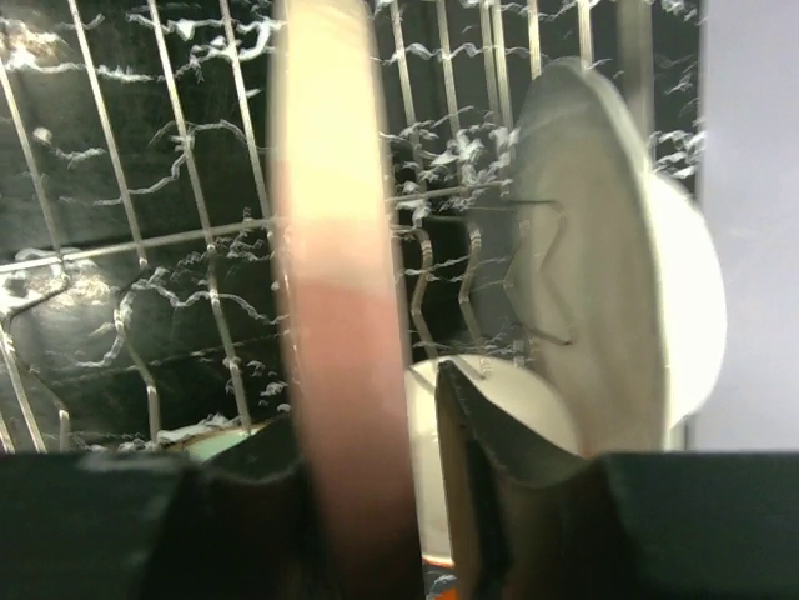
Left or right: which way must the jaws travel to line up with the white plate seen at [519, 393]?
Looks like right.
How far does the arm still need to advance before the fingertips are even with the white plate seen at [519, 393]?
50 millimeters in the pointing direction.
